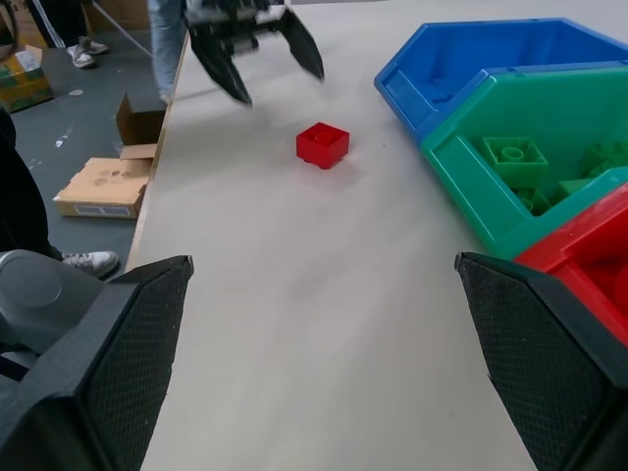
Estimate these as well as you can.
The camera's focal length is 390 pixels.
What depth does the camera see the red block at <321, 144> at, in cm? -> about 29.2 centimeters
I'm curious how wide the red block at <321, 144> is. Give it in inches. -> about 1.6 inches
